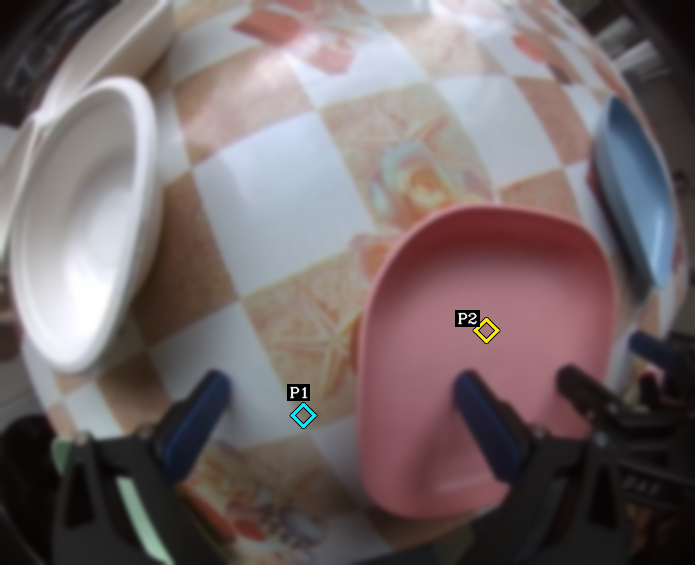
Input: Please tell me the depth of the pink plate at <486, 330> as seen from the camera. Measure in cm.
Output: 12.8
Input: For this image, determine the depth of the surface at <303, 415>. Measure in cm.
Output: 12.9
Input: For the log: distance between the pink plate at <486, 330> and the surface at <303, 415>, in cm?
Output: 10.7
